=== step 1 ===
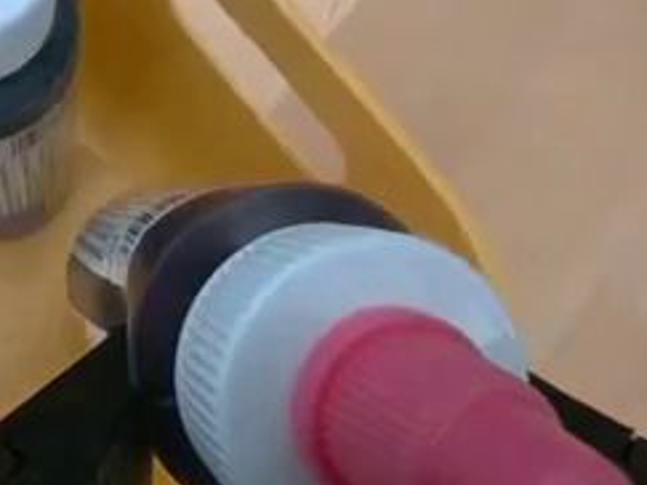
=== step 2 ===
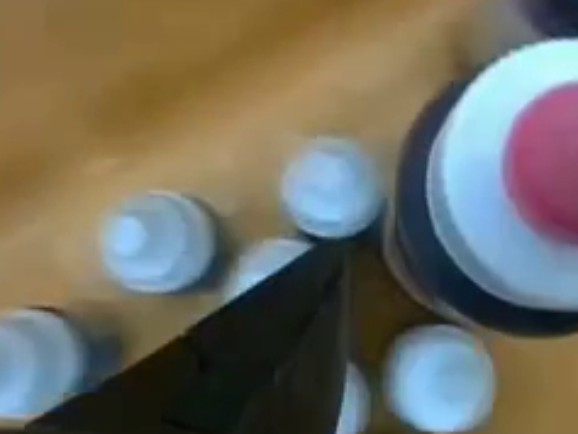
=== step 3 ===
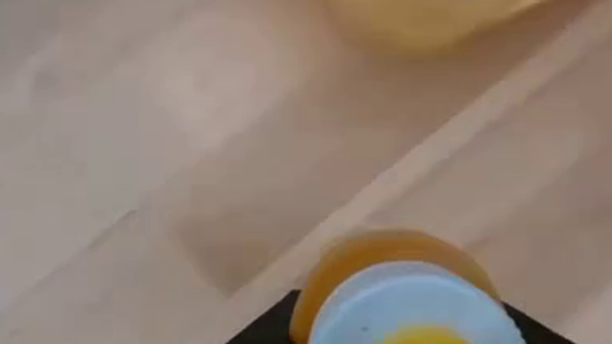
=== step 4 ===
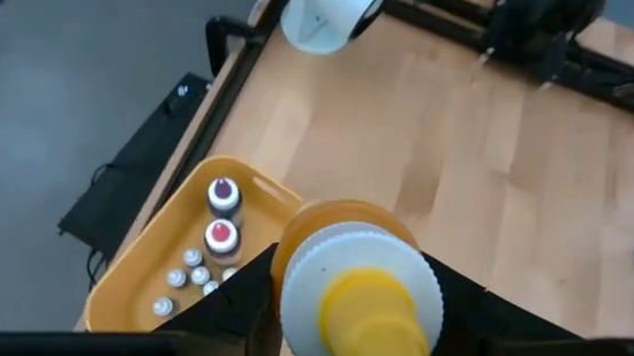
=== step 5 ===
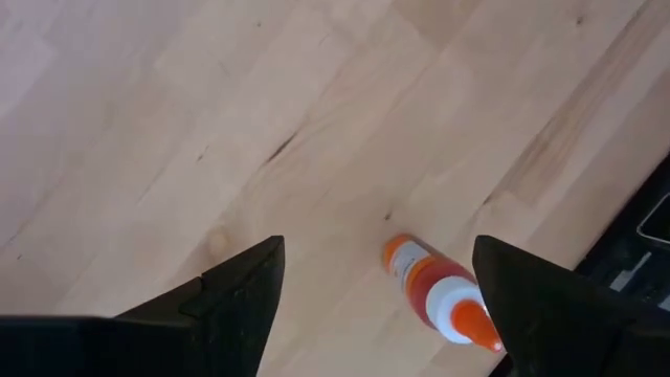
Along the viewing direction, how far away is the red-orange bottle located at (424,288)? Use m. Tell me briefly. Looks like 0.174 metres.
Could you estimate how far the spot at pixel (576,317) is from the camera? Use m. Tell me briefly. Around 0.061 metres.
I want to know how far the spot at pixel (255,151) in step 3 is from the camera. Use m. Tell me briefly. Its depth is about 0.195 metres.
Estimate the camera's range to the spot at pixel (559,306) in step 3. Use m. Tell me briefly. It's about 0.202 metres away.
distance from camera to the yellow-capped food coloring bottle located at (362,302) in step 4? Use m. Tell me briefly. 0.063 metres.
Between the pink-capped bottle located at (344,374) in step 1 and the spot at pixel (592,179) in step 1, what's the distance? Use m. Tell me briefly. ~0.194 metres
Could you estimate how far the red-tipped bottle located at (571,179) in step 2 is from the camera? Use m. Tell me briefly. It's 0.064 metres away.
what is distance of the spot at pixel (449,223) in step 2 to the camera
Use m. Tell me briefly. Around 0.076 metres.
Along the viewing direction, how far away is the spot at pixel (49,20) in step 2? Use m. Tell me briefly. The spot at pixel (49,20) in step 2 sits about 0.114 metres away.
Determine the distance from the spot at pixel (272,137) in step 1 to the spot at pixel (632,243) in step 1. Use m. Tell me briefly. The distance is about 0.129 metres.
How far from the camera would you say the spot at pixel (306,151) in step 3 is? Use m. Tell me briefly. It's about 0.198 metres away.
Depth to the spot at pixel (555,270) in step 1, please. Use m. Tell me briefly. Looks like 0.240 metres.
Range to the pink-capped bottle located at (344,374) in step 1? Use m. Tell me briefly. Its depth is about 0.071 metres.
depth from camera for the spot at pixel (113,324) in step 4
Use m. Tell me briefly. The camera is 0.324 metres from the spot at pixel (113,324) in step 4.
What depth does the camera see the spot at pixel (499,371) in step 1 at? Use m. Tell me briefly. The camera is 0.068 metres from the spot at pixel (499,371) in step 1.
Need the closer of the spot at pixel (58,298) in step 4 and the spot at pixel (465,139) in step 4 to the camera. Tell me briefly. Closer: the spot at pixel (465,139) in step 4
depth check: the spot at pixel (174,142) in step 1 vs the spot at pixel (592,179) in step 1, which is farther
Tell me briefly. the spot at pixel (592,179) in step 1
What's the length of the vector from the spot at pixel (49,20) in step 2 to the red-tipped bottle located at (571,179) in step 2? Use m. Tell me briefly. It's about 0.080 metres.
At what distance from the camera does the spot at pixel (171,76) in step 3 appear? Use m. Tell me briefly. About 0.195 metres from the camera.
